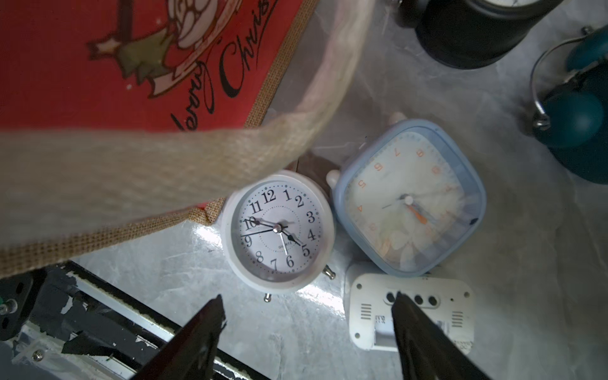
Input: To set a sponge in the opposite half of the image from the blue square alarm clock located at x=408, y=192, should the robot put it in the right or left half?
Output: Left.
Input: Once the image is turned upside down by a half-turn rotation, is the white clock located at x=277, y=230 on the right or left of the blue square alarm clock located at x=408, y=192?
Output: Right.
